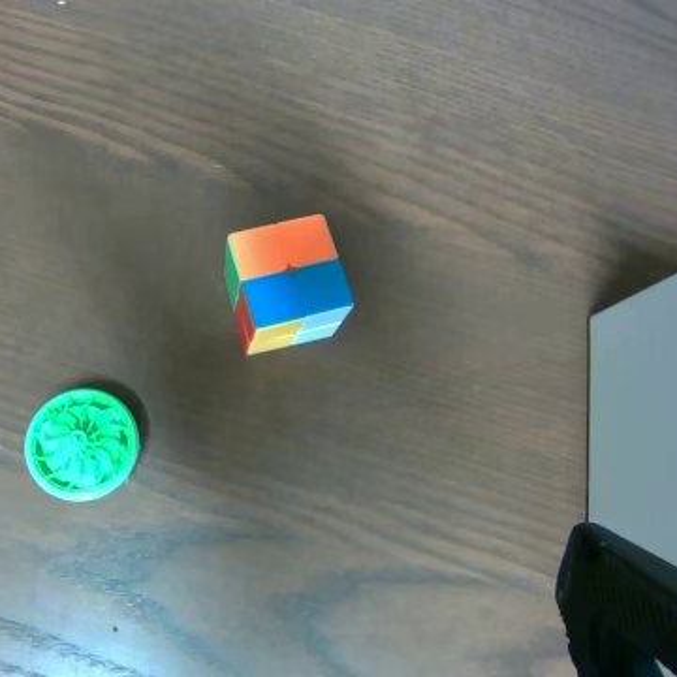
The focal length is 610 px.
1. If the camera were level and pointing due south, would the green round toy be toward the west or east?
east
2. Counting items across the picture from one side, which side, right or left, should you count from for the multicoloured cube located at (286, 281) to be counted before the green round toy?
right
